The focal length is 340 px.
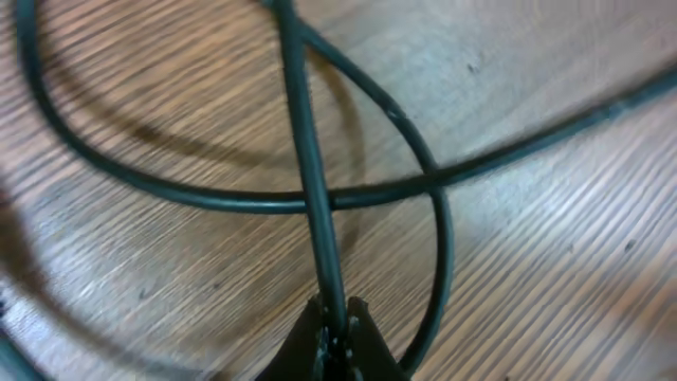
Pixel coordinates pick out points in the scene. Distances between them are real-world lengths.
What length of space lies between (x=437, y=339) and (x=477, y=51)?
0.136 meters

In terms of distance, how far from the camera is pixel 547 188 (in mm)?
181

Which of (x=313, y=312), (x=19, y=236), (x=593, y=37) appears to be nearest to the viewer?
(x=313, y=312)

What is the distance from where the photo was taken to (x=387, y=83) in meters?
0.143

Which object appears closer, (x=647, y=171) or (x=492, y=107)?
(x=492, y=107)

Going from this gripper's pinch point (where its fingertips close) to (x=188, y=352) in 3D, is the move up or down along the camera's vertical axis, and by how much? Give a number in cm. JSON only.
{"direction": "down", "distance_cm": 2.4}

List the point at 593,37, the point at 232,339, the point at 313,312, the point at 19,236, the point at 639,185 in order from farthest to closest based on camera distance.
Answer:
the point at 639,185 > the point at 593,37 > the point at 232,339 > the point at 19,236 > the point at 313,312

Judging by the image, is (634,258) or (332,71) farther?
(634,258)

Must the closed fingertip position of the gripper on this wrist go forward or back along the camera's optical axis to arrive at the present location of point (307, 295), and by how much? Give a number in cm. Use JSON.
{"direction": "forward", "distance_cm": 4.0}

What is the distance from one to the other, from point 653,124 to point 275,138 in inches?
9.27

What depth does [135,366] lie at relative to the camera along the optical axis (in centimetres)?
11.5

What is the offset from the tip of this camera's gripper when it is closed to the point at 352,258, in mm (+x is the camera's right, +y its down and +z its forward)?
(7, -6, 47)

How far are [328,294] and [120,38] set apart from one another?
0.102m

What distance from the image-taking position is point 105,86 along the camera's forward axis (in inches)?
4.21

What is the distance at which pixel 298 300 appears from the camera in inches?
5.29

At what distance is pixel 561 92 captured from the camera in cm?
18.0

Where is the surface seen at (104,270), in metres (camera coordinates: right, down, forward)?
(-0.076, 0.026, 0.110)

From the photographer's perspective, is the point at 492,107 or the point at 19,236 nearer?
the point at 19,236

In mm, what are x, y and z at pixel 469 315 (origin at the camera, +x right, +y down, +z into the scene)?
(63, 61, 167)

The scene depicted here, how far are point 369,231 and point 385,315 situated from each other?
3.9 cm

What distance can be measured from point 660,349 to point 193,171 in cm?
31.1

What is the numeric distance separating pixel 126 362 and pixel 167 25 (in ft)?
0.371

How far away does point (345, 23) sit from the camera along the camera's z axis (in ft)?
0.441

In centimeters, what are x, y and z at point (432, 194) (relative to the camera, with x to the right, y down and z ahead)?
(4.1, 0.1, 15.2)

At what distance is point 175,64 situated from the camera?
0.114m

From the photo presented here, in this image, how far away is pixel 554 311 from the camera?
189 mm

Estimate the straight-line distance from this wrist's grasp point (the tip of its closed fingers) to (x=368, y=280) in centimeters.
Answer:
5.2
